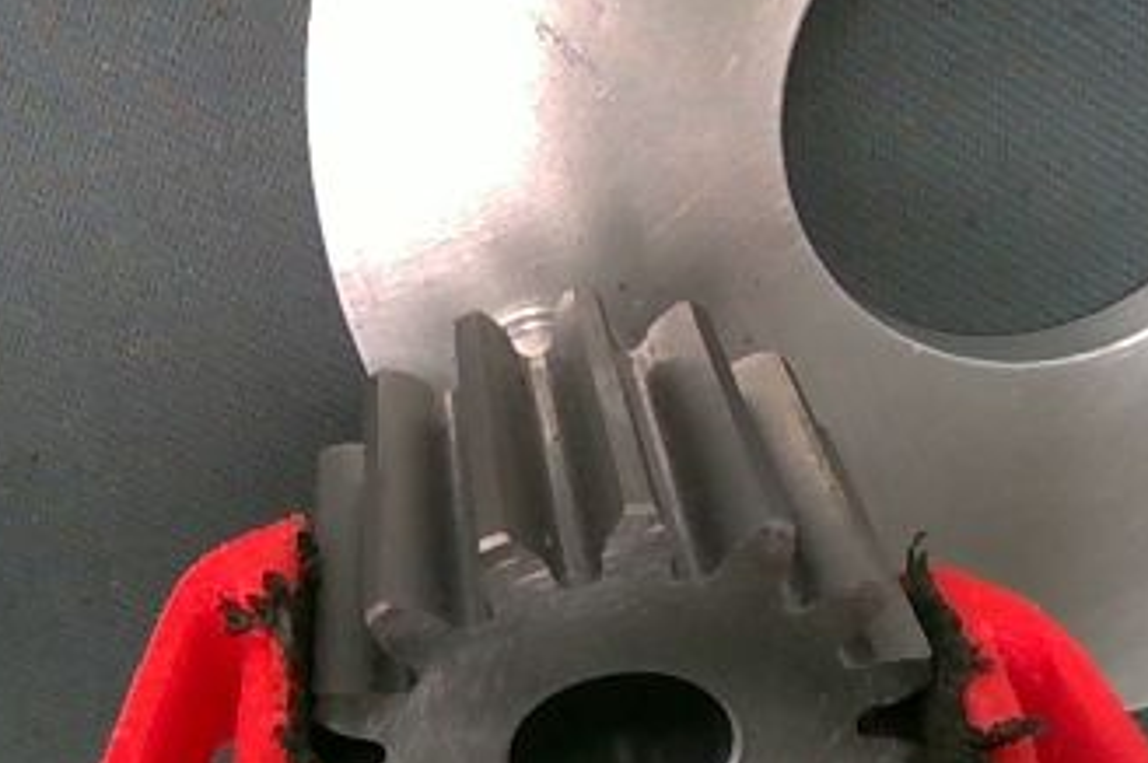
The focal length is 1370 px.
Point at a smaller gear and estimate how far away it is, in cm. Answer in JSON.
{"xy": [610, 687], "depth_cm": 9.4}
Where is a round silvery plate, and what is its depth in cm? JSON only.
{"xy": [589, 36], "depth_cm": 12.6}
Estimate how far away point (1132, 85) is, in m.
0.135
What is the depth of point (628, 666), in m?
0.085
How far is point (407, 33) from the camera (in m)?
0.125
